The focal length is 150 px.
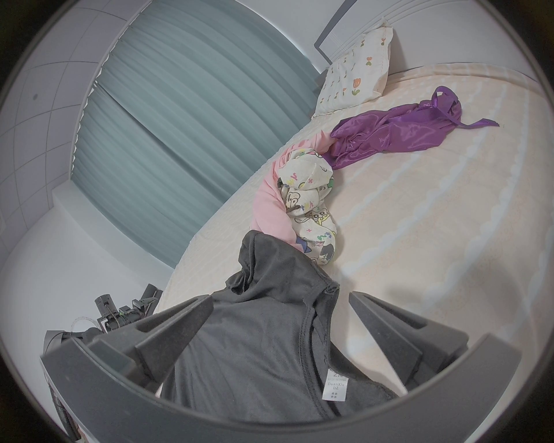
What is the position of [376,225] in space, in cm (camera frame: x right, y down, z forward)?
(13.0, 0.5, 17.1)

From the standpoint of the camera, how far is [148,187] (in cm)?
148.2

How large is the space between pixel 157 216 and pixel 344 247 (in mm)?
2295

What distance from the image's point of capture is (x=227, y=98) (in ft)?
3.582

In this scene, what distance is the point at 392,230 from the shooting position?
0.150 meters

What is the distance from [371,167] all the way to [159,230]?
8.129 feet

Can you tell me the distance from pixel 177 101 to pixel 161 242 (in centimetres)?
194.1

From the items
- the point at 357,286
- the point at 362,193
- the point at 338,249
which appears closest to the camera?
the point at 357,286

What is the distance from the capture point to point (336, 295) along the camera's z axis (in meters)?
0.128

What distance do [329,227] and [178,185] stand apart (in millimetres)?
1828

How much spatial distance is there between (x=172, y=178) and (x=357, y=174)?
1.846m

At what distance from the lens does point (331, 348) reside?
112 millimetres

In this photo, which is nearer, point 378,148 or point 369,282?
point 369,282

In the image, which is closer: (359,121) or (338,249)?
(338,249)

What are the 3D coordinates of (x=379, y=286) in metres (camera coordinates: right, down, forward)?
(0.104, 0.066, 0.125)

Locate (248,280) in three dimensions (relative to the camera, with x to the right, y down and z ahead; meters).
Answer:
(-0.050, 0.103, 0.251)

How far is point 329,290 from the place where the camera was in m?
0.130

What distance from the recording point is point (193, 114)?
113.5cm

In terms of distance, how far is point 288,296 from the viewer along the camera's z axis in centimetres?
17.1

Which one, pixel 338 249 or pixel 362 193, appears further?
pixel 362 193

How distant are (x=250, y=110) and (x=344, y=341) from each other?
1595 mm

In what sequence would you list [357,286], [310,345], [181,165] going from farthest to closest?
[181,165] → [357,286] → [310,345]

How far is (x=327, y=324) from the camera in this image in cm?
12.3
